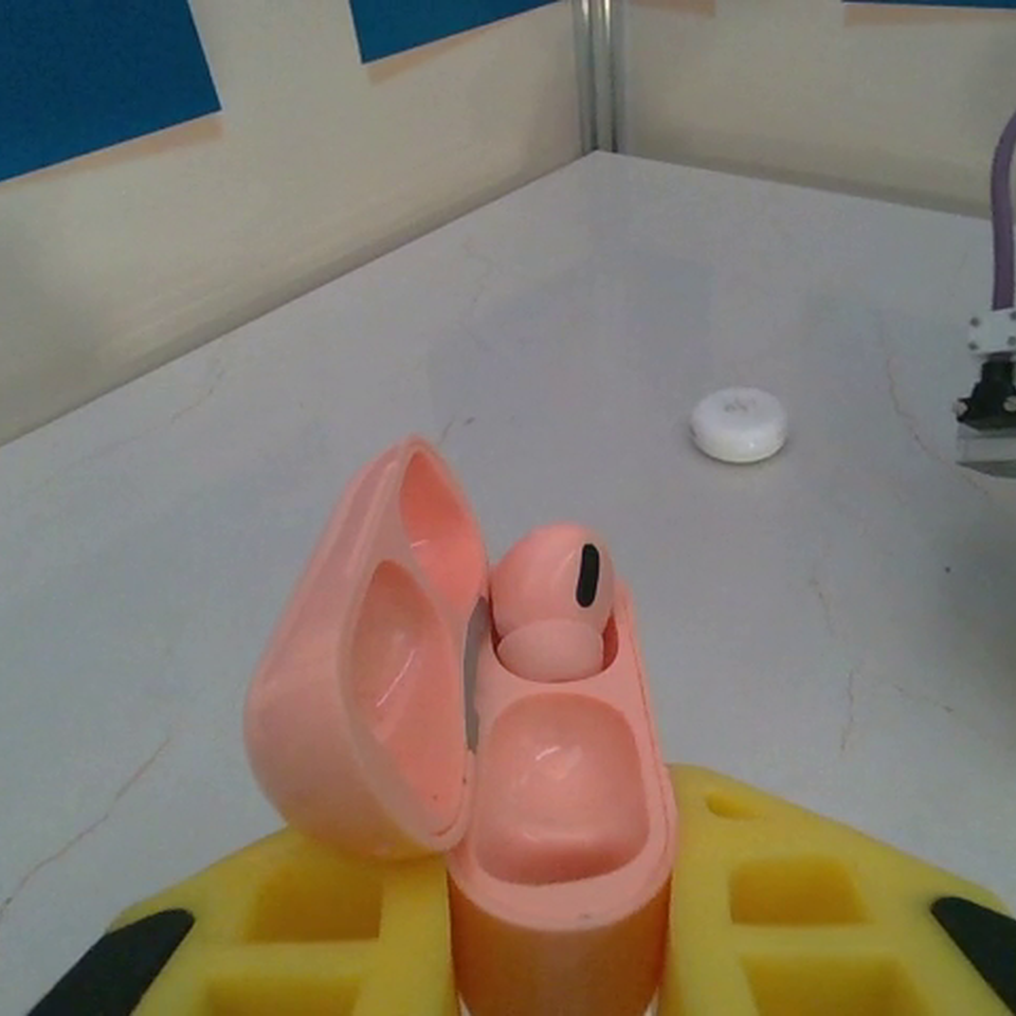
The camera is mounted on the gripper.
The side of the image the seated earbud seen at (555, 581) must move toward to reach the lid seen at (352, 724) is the left.
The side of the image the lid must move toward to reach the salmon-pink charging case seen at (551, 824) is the right.
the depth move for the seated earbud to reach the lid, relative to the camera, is closer
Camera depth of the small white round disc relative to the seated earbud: farther.
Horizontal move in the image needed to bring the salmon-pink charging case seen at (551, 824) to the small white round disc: right.
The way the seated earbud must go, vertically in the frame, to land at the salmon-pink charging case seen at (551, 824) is down.
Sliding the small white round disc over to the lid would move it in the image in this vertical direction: down.
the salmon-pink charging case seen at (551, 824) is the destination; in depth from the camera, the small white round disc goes closer
